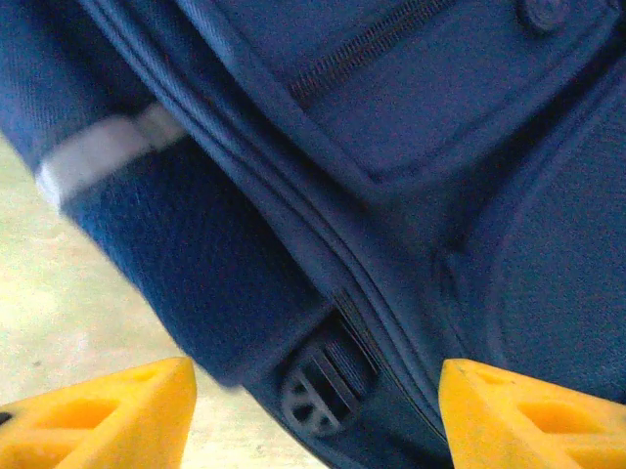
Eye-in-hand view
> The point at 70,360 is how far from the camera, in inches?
around 5.4 in
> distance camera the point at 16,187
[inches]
around 5.2 in
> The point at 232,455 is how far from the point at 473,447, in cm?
around 11.3 cm
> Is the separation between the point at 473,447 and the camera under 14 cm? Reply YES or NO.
YES
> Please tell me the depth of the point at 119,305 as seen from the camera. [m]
around 0.142 m
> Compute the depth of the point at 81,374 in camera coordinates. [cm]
around 13.8 cm
